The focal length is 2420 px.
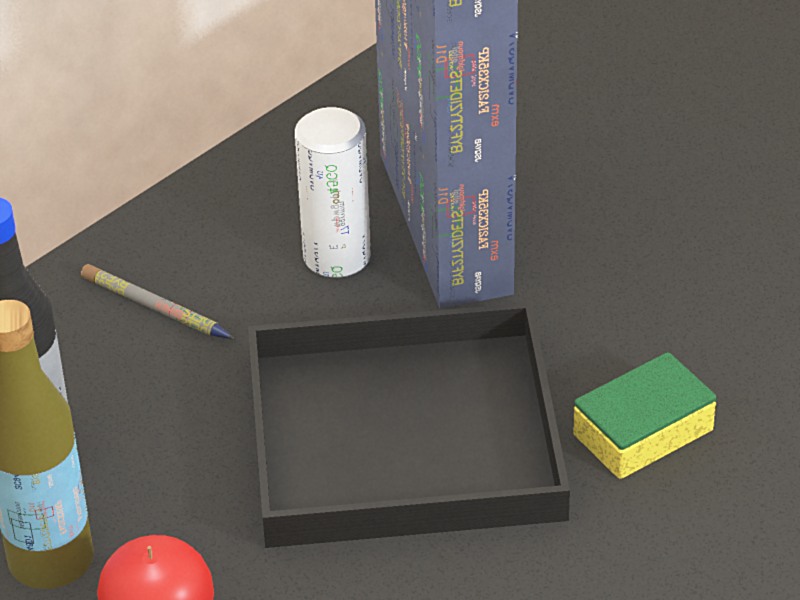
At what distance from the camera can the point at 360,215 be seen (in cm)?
185.5

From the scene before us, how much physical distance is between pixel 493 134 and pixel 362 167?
0.396 ft

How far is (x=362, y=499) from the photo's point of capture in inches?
67.61

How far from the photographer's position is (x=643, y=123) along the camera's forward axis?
2022 millimetres

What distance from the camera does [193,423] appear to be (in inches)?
70.08

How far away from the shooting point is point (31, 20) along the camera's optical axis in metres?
2.097

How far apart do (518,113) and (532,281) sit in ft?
0.682

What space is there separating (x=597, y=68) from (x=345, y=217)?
0.341 meters

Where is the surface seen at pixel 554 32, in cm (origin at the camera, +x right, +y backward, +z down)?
(13.5, -211.6, -23.4)

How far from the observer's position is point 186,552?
160.4 cm

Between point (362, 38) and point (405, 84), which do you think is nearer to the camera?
point (405, 84)

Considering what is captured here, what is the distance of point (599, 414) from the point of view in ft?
5.666

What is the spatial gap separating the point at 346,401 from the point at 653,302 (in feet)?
0.842

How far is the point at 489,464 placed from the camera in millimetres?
1739

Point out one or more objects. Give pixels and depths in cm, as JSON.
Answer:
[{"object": "can", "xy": [333, 192], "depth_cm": 182.6}, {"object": "marker", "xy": [154, 302], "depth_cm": 186.1}]

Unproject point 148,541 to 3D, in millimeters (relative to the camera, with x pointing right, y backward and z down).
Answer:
(-167, -1606, 160)

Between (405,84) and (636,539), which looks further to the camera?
(405,84)

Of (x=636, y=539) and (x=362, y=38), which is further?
(x=362, y=38)
